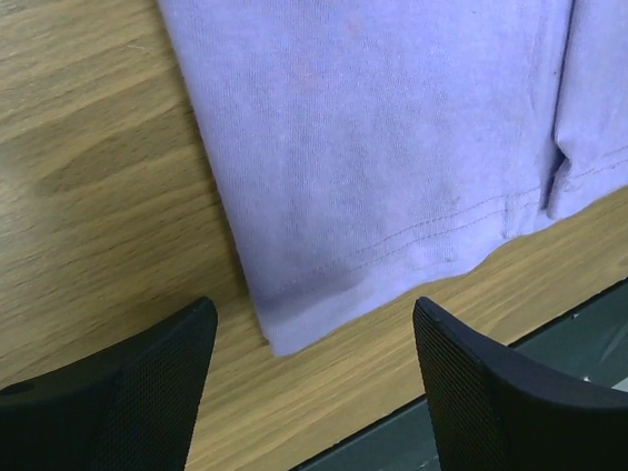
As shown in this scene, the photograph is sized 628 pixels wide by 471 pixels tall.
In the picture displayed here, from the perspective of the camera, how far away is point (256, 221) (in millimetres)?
142

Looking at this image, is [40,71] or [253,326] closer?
[40,71]

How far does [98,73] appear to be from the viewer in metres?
0.107

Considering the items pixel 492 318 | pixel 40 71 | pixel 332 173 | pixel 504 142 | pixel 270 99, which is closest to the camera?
pixel 40 71

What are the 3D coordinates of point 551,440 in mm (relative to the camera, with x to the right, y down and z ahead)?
(31, 27, 54)

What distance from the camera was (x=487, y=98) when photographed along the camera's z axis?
6.05 inches

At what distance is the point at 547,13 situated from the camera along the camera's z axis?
14.8 cm

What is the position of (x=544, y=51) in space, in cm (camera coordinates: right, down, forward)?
(8.3, -6.6, 15.4)

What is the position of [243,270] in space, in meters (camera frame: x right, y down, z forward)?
(-0.024, 0.012, 0.150)

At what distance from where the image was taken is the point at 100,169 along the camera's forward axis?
0.117 m

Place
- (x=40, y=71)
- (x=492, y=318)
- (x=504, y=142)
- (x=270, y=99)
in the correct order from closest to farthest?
(x=40, y=71) → (x=270, y=99) → (x=504, y=142) → (x=492, y=318)

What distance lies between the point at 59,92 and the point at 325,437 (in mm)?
191

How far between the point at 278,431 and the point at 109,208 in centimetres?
13.4

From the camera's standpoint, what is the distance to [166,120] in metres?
0.118

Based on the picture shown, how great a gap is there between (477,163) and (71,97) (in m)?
0.134

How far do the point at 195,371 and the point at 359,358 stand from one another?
0.310ft

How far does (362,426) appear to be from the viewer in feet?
0.751

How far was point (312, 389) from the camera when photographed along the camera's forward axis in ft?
0.646

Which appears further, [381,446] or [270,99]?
[381,446]

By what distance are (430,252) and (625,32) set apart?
0.372ft

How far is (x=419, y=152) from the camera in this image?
154 millimetres

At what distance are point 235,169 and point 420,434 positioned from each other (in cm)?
20.9

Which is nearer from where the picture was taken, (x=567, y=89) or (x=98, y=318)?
(x=98, y=318)
